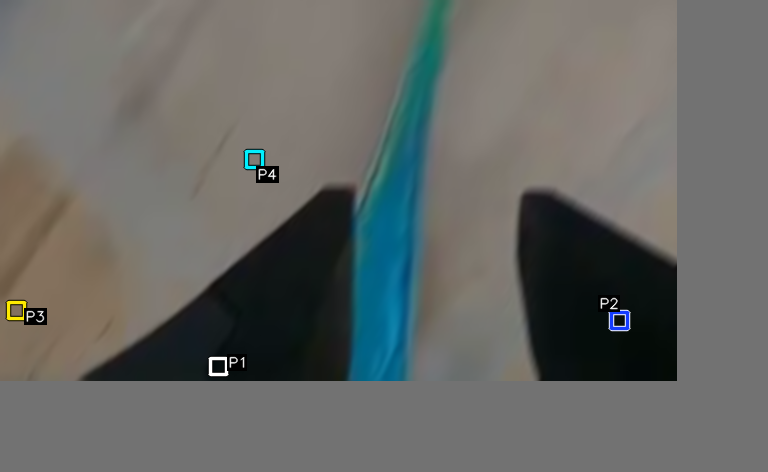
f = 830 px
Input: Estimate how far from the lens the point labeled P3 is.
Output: 217 mm
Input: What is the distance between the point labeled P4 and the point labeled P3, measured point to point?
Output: 70 mm
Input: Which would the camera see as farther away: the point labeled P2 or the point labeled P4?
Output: the point labeled P4
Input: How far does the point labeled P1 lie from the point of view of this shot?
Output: 64 mm
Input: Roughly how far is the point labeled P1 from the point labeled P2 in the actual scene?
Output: 36 mm
